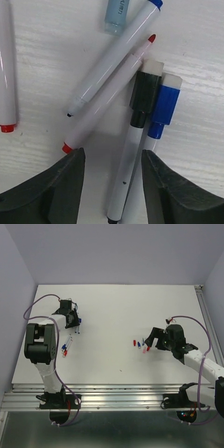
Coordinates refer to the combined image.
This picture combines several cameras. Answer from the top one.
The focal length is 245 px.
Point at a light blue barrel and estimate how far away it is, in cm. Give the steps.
Pixel: (120, 2)
Edge pixels: (108, 1), (128, 5)
Apparent span = √((128 − 108)² + (5 − 1)²) = 20 px
Physical span ≈ 1.1 cm
Distance = focal length × physical span ÷ apparent span = 245 × 1.1 ÷ 20 = 13.5 cm
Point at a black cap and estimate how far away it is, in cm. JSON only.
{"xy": [145, 88], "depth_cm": 14.2}
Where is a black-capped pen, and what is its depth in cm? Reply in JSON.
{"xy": [130, 155], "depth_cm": 15.5}
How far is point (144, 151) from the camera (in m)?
0.14
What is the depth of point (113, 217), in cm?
16.8
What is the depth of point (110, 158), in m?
0.16
